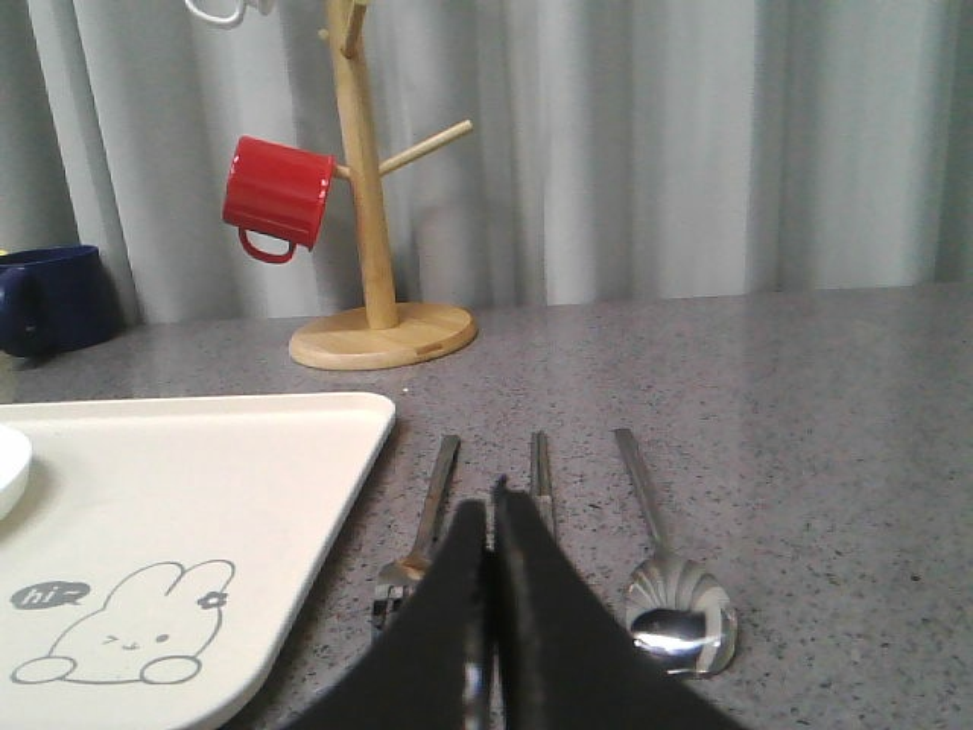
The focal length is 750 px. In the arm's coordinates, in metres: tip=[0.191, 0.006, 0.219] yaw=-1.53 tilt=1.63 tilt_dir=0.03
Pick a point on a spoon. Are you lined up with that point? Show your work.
Spoon: at (680, 616)
Where the gripper would land if lowered straight down: below the image
Error right in the image ≈ 0.054 m
Error up in the image ≈ 0.113 m
Image right, in the arm's axes = (cos(yaw), sin(yaw)) = (cos(-1.53), sin(-1.53)) = (0.041, -0.999)
Image up, in the arm's axes = (-sin(yaw), cos(yaw)) = (0.999, 0.041)
Move = error right × image right + error up × image up = 0.054 × (0.041, -0.999) + 0.113 × (0.999, 0.041) = (0.115, -0.049) m
Goal = tip + move = (0.191, 0.006) + (0.115, -0.049) = (0.306, -0.043) m
Distance to move = √(0.115² + (-0.049)²) = 0.125 m
Lined up (within 0.02 m)? 0.125 ≥ 0.02, so no
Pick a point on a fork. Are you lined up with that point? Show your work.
Fork: at (400, 577)
Where the gripper would land if lowered straight down: below the image
Error right in the image ≈ -0.042 m
Error up in the image ≈ 0.137 m
Image right, in the arm's axes = (cos(yaw), sin(yaw)) = (cos(-1.53), sin(-1.53)) = (0.041, -0.999)
Image up, in the arm's axes = (-sin(yaw), cos(yaw)) = (0.999, 0.041)
Move = error right × image right + error up × image up = -0.042 × (0.041, -0.999) + 0.137 × (0.999, 0.041) = (0.135, 0.048) m
Goal = tip + move = (0.191, 0.006) + (0.135, 0.048) = (0.326, 0.054) m
Distance to move = √(0.135² + 0.048²) = 0.143 m
Lined up (within 0.02 m)? 0.143 ≥ 0.02, so no
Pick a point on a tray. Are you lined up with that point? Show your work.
Tray: at (171, 531)
Where the gripper would land if lowered straight down: below the image
Error right in the image ≈ -0.156 m
Error up in the image ≈ 0.203 m
Image right, in the arm's axes = (cos(yaw), sin(yaw)) = (cos(-1.53), sin(-1.53)) = (0.041, -0.999)
Image up, in the arm's axes = (-sin(yaw), cos(yaw)) = (0.999, 0.041)
Move = error right × image right + error up × image up = -0.156 × (0.041, -0.999) + 0.203 × (0.999, 0.041) = (0.196, 0.164) m
Goal = tip + move = (0.191, 0.006) + (0.196, 0.164) = (0.387, 0.170) m
Distance to move = √(0.196² + 0.164²) = 0.256 m
Lined up (within 0.02 m)? 0.256 ≥ 0.02, so no
